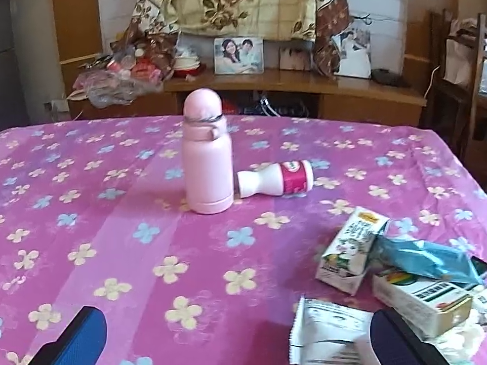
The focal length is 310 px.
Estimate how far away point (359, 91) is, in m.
1.295
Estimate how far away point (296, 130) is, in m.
0.699
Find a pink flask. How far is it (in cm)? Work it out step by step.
Location: (207, 141)
Edge pixels: (181, 152), (231, 149)
Span in pixels = sqrt((231 - 181)**2 + (152 - 149)**2) = 50 px
Physical span ~ 6.5 cm
Distance from the camera = focal length * physical span / span in pixels = 310 * 6.5 / 50 = 40.3 cm
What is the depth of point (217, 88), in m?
1.366
